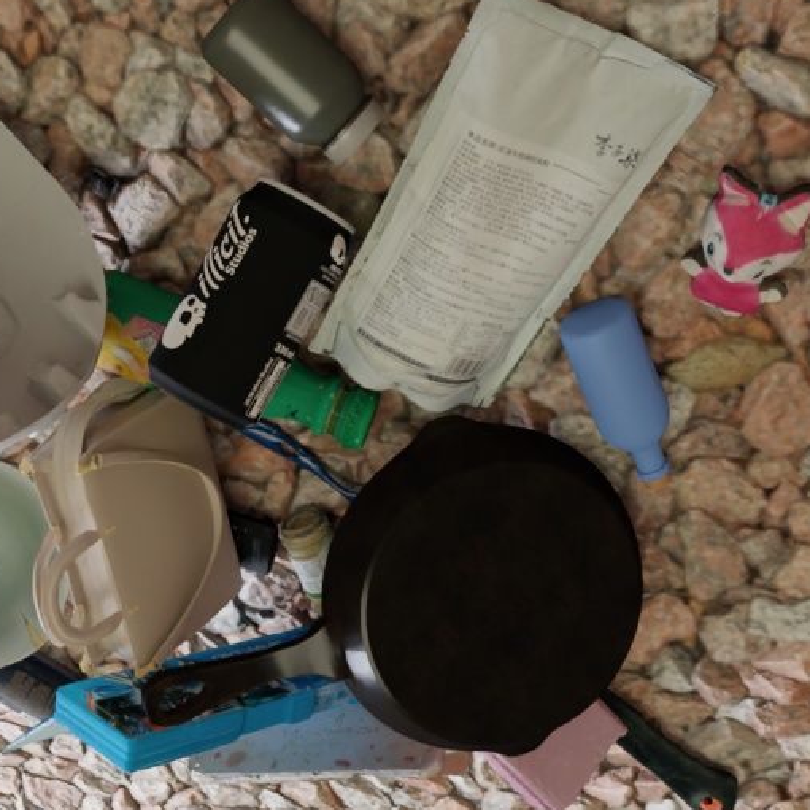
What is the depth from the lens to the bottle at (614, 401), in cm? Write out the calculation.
Opposite edges: (587, 302), (655, 482)
Physical span parallel to the image plane ≈ 12.3 cm
Span in the image = √((655 − 587)² + (482 − 302)²) = 192 px
Focal length ≈ 1460 px
Depth = focal length × physical span ÷ span in the image = 1460 × 12.3 ÷ 192 = 93.5 cm
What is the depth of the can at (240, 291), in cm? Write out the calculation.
Opposite edges: (312, 198), (193, 407)
Physical span parallel to the image plane ≈ 15.2 cm
Span in the image = √((312 − 193)² + (407 − 198)²) = 241 px
Depth = focal length × physical span ÷ span in the image = 1460 × 15.2 ÷ 241 = 92.1 cm
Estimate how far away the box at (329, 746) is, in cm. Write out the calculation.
Opposite edges: (188, 764), (471, 754)
Physical span parallel to the image plane ≈ 22.9 cm
Span in the image = √((471 − 188)² + (764 − 754)²) = 283 px
Depth = focal length × physical span ÷ span in the image = 1460 × 22.9 ÷ 283 = 118.1 cm
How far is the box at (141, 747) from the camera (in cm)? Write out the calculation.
Opposite edges: (6, 750), (311, 677)
Physical span parallel to the image plane ≈ 23.4 cm
Span in the image = √((311 − 6)² + (750 − 677)²) = 314 px
Depth = focal length × physical span ÷ span in the image = 1460 × 23.4 ÷ 314 = 108.8 cm
